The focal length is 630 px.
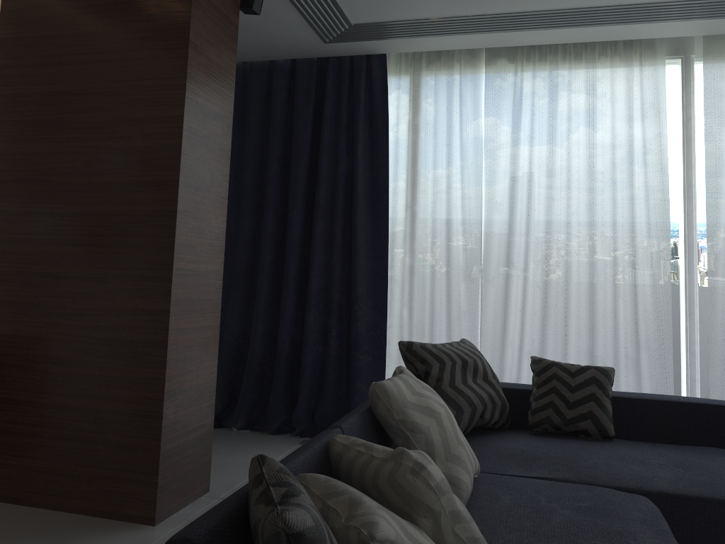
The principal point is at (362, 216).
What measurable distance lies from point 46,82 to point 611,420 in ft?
10.1

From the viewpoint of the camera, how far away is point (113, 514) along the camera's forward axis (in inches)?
102

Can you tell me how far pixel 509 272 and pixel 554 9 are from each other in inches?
61.4

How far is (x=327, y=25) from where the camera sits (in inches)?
149

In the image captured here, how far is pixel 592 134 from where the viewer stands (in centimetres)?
387

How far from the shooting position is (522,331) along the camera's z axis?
152 inches

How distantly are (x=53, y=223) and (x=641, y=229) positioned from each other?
10.6 ft

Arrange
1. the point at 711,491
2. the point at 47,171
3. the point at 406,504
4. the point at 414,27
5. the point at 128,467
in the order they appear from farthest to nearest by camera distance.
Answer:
the point at 414,27 > the point at 47,171 > the point at 128,467 > the point at 711,491 > the point at 406,504

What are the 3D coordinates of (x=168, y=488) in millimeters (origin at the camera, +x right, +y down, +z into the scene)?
(-814, 1144, 2630)

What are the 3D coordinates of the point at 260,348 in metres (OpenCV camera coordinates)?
(-0.69, 0.89, 4.21)

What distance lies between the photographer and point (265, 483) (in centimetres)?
111

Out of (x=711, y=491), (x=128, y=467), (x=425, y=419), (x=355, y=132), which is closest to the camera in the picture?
(x=425, y=419)

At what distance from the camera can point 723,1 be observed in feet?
10.7

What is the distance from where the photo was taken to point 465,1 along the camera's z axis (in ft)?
11.1

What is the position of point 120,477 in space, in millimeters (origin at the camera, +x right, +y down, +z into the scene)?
(-1007, 1086, 2597)

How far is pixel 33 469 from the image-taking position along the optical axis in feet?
8.88

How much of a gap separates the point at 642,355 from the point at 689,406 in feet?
2.17

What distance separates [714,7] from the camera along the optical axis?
10.9ft

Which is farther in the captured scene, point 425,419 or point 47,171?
point 47,171

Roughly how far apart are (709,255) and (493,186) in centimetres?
130

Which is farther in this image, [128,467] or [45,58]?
[45,58]

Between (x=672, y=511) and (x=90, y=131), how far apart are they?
2.82 metres

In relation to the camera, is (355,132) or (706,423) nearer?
(706,423)
